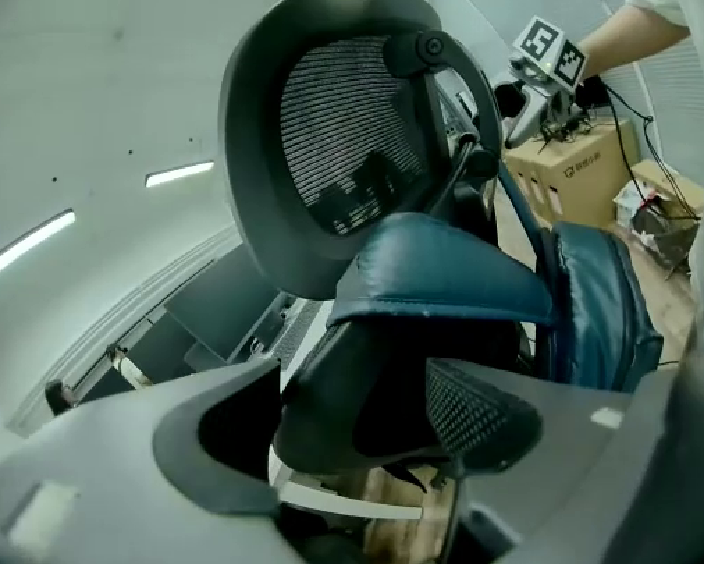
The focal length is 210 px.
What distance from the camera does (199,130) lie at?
2190 mm

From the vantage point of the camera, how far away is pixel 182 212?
9.148 ft

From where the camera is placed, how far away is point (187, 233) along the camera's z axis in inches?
111.63

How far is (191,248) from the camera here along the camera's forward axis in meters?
2.867

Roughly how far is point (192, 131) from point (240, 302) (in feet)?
10.197

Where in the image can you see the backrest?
(326, 134)

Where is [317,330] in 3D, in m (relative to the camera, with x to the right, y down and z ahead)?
(-0.126, 0.182, 0.769)

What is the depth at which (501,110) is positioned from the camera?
240 millimetres

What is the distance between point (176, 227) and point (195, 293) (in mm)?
3102

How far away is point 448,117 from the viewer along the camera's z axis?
2445 mm

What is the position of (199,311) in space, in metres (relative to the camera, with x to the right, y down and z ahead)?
(-0.547, 0.114, 0.664)

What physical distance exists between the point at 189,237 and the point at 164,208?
621 millimetres

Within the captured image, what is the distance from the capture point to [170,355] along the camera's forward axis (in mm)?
805

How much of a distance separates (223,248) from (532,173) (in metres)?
4.185

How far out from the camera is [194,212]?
2.959 metres
